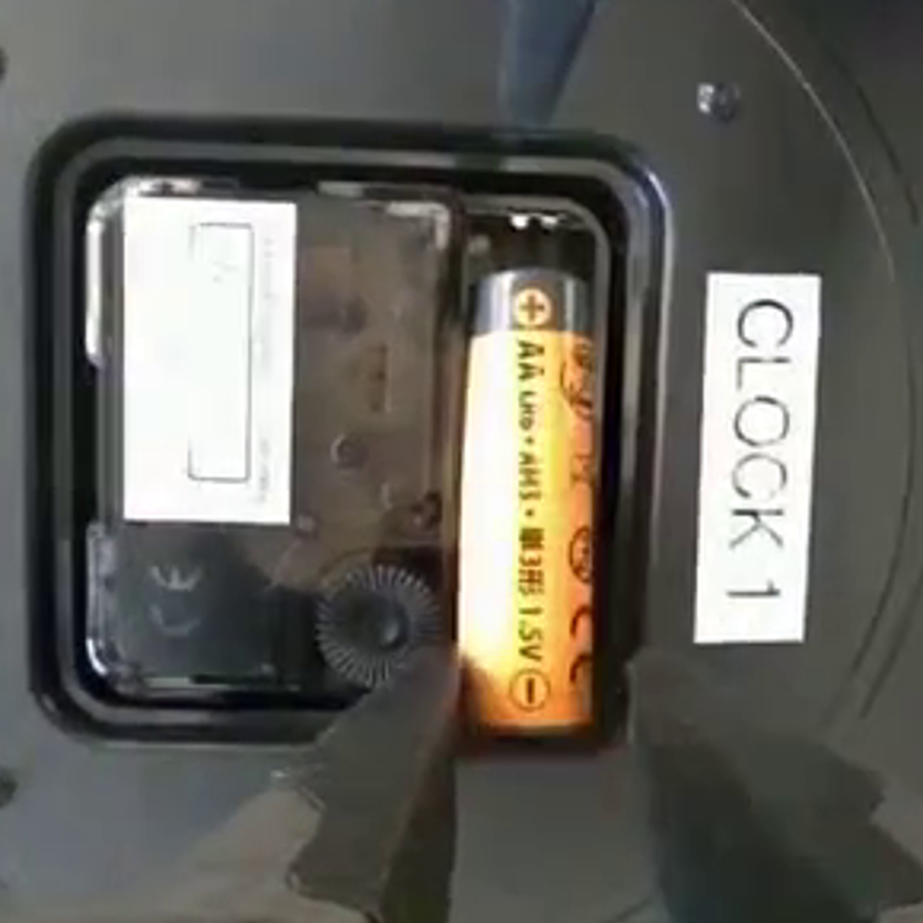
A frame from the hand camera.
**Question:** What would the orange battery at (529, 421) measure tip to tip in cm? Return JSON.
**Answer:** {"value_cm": 4.8}

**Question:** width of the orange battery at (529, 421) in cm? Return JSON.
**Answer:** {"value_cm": 1.4}

